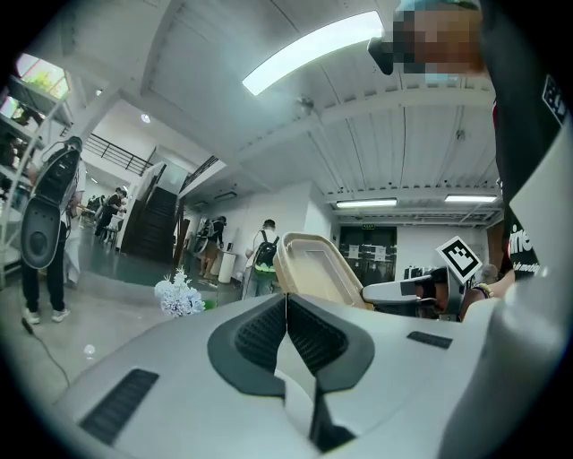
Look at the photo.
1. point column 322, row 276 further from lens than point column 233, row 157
No
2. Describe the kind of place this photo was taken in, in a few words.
A large indoor hall or workshop
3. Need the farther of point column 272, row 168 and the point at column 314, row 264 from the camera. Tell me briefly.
That's point column 272, row 168.
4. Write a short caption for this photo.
Gripper's view of a busy indoor space
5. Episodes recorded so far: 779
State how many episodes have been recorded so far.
So far, 779 episodes have been recorded.
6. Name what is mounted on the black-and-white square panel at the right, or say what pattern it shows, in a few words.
A blocky black-and-white marker pattern
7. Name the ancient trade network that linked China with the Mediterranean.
The Silk Road
